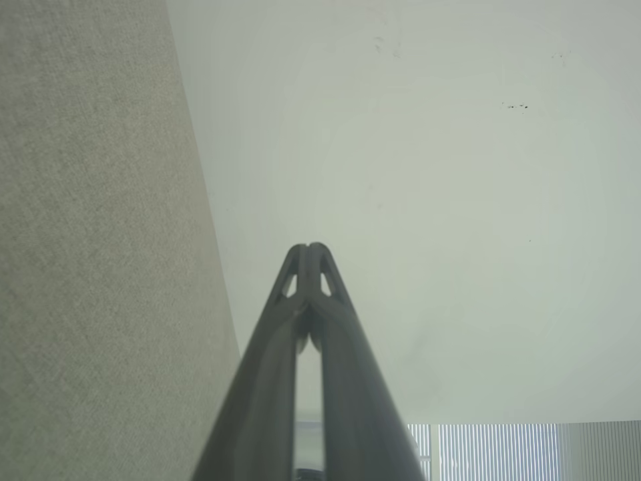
Q: Is the grey table @ (x=29, y=233) or the spot at (x=187, y=404) the nearer one?
A: the grey table @ (x=29, y=233)
Q: how far apart the grey table @ (x=29, y=233) and the spot at (x=391, y=25)
A: 53.5 centimeters
Q: the spot at (x=391, y=25) or the spot at (x=131, y=441) nearer to camera
A: the spot at (x=131, y=441)
Q: What is the direct line distance between the spot at (x=451, y=383) and the spot at (x=469, y=290)?
A: 31.3 centimeters
